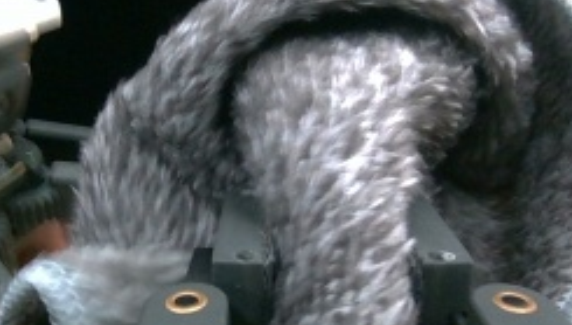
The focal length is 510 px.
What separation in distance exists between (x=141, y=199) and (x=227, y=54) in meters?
0.031

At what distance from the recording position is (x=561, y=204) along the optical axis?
4.88 inches

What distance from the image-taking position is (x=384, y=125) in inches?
3.29

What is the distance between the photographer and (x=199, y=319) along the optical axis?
67 millimetres

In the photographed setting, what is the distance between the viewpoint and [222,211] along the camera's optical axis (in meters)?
0.088

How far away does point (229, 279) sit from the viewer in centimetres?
7.6

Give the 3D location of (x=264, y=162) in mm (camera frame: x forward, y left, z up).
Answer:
(84, 3, 0)

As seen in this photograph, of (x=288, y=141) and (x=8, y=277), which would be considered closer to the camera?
(x=288, y=141)

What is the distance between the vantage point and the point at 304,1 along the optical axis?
0.296ft

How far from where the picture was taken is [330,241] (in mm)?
75

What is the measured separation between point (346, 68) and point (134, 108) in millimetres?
40

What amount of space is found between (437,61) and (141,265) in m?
0.065

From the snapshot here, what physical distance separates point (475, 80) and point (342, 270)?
0.048 meters

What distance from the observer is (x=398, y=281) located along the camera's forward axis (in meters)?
0.074

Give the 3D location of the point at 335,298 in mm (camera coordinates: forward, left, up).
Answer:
(73, -7, -20)

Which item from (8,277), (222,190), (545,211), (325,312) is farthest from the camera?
(8,277)

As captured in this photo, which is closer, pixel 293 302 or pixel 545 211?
pixel 293 302
